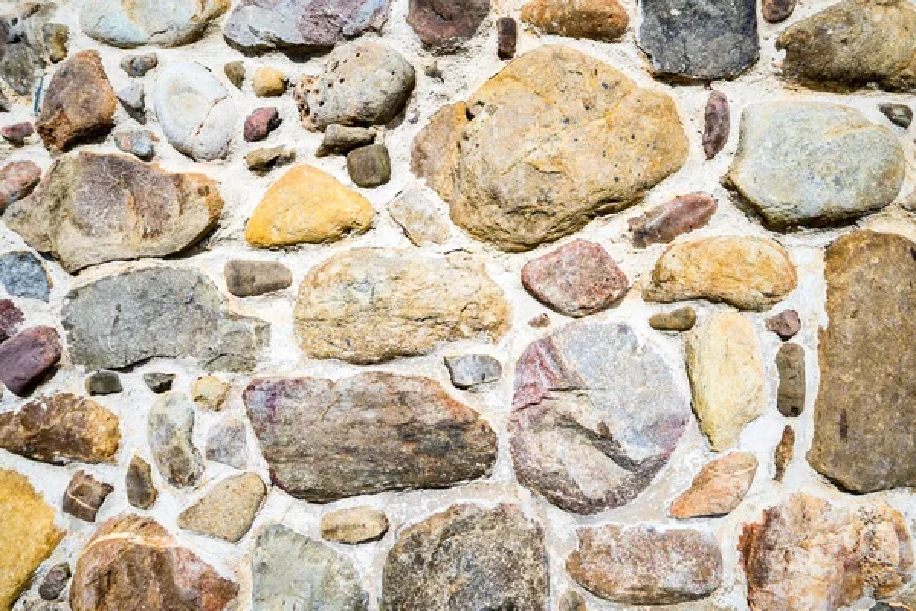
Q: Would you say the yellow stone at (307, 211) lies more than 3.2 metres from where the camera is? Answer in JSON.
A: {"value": false}
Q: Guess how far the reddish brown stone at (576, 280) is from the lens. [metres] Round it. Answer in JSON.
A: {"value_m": 1.4}
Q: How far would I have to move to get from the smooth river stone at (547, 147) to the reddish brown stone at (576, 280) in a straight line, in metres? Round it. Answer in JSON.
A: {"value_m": 0.2}
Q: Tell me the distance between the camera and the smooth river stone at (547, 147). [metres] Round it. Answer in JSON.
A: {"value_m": 1.4}
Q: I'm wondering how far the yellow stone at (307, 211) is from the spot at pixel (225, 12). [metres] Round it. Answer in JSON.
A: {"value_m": 0.3}
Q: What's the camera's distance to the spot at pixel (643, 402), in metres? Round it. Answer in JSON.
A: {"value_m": 1.4}
